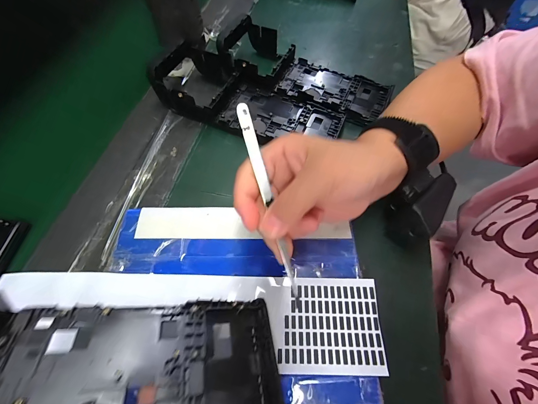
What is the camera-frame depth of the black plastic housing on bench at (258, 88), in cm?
28.9
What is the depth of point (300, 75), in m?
0.292
